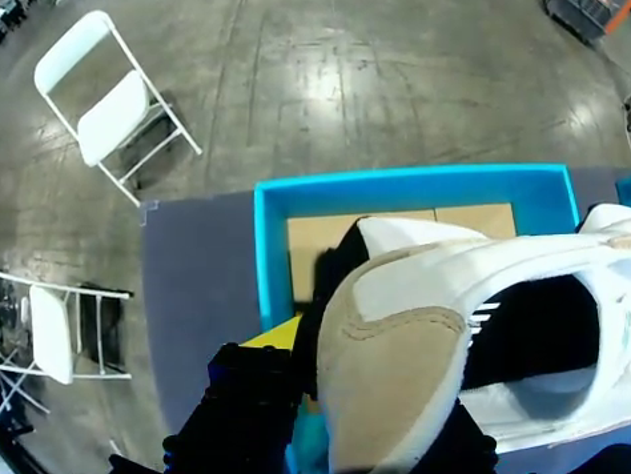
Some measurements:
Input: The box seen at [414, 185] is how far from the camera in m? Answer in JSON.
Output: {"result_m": 0.28}
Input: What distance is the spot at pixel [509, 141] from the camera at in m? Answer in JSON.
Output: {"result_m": 1.21}
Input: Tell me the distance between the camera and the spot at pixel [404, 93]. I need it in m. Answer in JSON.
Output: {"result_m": 1.28}
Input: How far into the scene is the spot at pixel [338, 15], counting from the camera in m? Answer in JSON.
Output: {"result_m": 1.40}
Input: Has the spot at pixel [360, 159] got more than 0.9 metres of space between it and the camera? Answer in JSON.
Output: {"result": true}
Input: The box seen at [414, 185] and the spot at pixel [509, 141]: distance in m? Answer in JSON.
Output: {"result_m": 1.41}
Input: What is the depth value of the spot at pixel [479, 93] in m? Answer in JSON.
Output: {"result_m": 1.26}
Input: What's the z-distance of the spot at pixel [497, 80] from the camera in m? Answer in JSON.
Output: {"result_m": 1.28}
